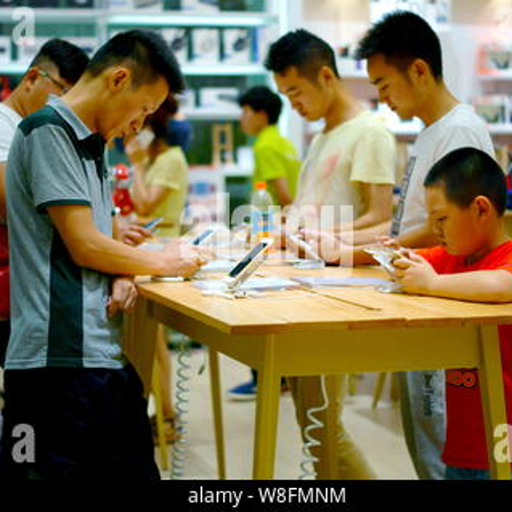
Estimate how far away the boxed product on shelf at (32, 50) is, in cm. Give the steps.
Edge pixels: (44, 36), (21, 64)
True size across the line of sight: about 24.6 cm
Apparent size = sqrt((44 - 21)^2 + (64 - 36)^2) = 36 px
Focal length: about 1080 px
Distance = focal length * true size / apparent size = 1080 * 24.6 / 36 = 738.0 cm
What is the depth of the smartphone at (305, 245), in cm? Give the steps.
Edge pixels: (289, 232), (320, 261)
True size across the line of sight: about 12.8 cm
Apparent size = sqrt((320 - 289)^2 + (261 - 232)^2) = 42 px
Distance = focal length * true size / apparent size = 1080 * 12.8 / 42 = 329.1 cm
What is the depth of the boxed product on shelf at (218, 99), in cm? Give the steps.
Edge pixels: (198, 96), (236, 99)
True size across the line of sight: about 27.9 cm
Apparent size = sqrt((236 - 198)^2 + (99 - 96)^2) = 38 px
Distance = focal length * true size / apparent size = 1080 * 27.9 / 38 = 792.9 cm
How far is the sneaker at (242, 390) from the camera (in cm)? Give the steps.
Edge pixels: (228, 396), (257, 387)
True size across the line of sight: about 17.1 cm
Apparent size = sqrt((257 - 228)^2 + (396 - 387)^2) = 30 px
Distance = focal length * true size / apparent size = 1080 * 17.1 / 30 = 615.6 cm
